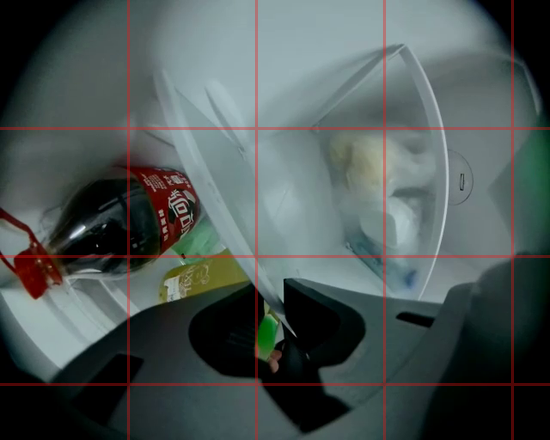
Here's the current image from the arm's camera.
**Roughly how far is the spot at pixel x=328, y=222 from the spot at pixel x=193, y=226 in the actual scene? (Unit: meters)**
0.354

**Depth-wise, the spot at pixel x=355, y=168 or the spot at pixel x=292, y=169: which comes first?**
spot at pixel x=355, y=168

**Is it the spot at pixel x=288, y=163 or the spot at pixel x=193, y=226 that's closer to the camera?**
spot at pixel x=193, y=226

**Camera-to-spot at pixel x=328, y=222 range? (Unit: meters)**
0.381

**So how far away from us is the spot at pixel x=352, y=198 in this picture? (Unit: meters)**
0.279

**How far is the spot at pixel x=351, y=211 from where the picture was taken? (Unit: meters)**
0.306

